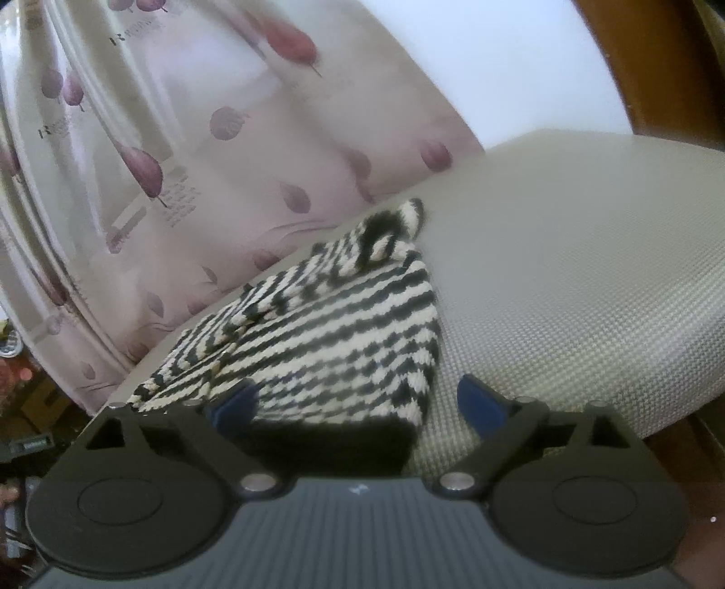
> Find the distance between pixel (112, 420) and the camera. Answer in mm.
65mm
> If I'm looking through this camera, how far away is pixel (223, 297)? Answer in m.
0.796m
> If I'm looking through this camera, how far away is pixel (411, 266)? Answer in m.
0.286m
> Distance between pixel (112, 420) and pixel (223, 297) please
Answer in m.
0.781m
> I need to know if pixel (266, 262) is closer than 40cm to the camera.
no
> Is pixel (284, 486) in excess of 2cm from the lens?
yes
